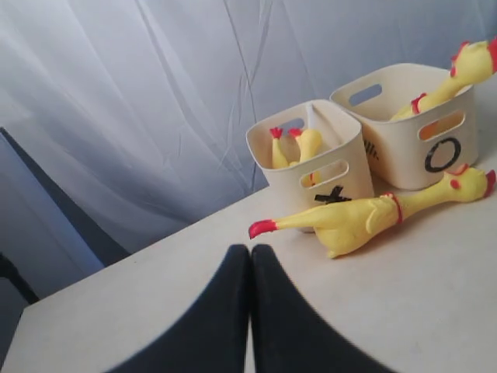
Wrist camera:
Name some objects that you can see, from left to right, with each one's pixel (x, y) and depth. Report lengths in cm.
yellow rubber chicken: [309, 141]; 70.5 cm
beige plastic basket: [342, 161]; 59.3 cm
yellow rubber chicken: [343, 228]; 54.6 cm
beige plastic basket: [397, 151]; 62.5 cm
yellow rubber chicken: [475, 63]; 50.1 cm

